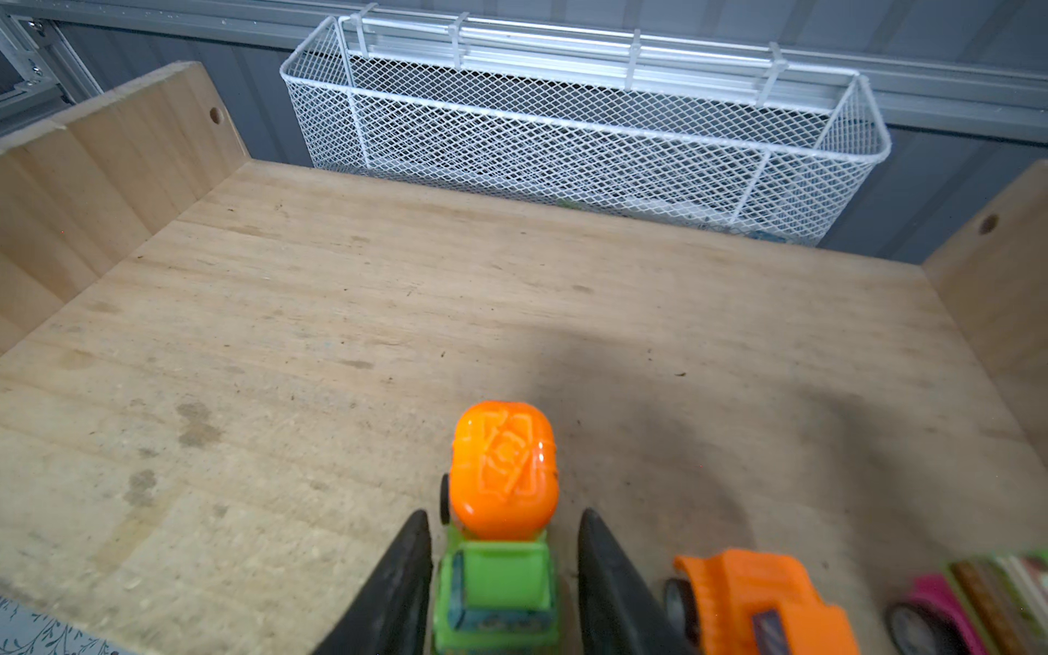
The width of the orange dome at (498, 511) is 2.4 cm.
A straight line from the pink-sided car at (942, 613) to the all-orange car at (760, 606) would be 5.0 cm long.
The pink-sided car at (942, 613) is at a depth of 8.5 cm.
